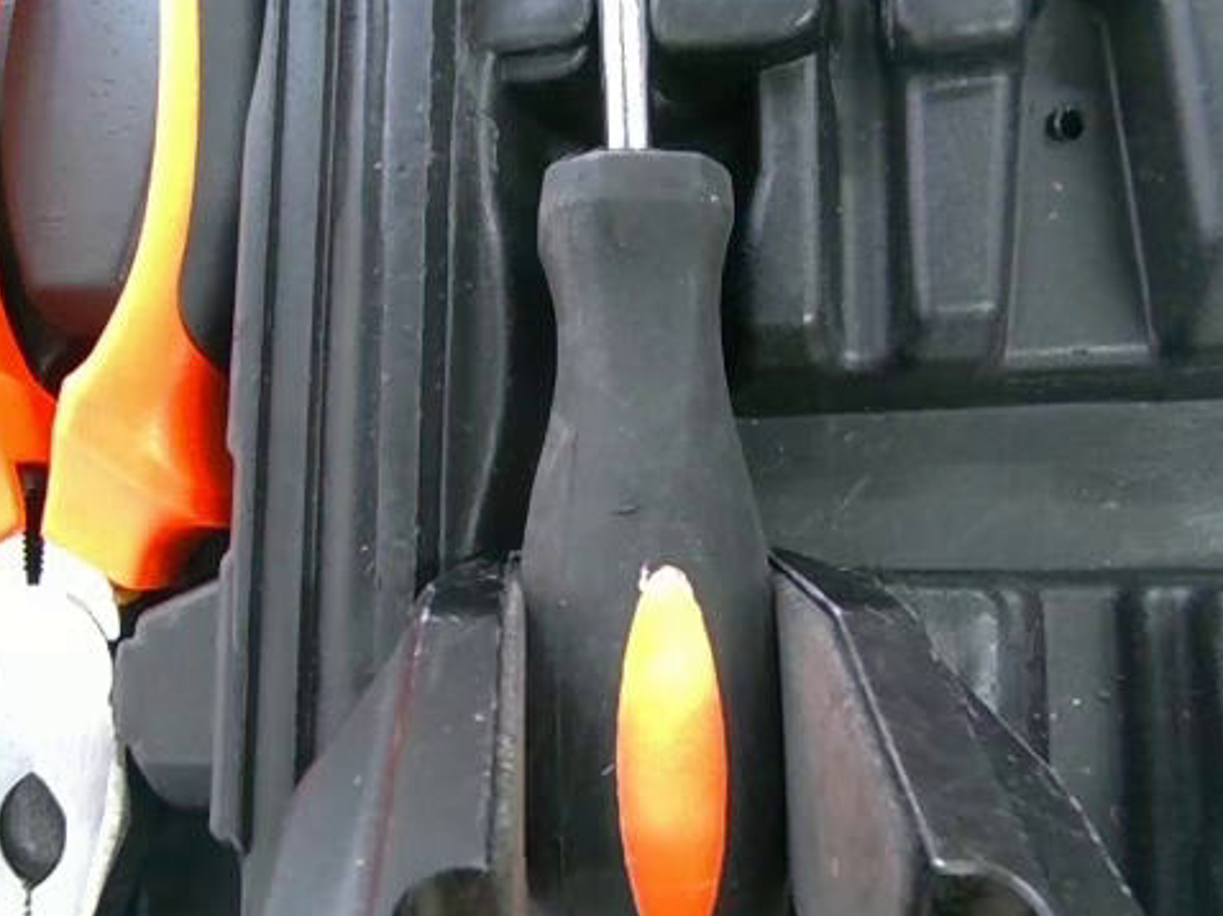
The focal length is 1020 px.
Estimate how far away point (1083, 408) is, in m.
0.099
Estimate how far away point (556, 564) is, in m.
0.080
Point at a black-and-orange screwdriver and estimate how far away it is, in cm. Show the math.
Pixel: (648, 761)
Endpoints: (529, 514), (754, 510)
Apparent span = √((754 − 529)² + (514 − 510)²) = 225 px
Physical span ≈ 1.8 cm
Depth = focal length × physical span ÷ apparent span = 1020 × 1.8 ÷ 225 = 8.2 cm
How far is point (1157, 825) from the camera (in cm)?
8.7
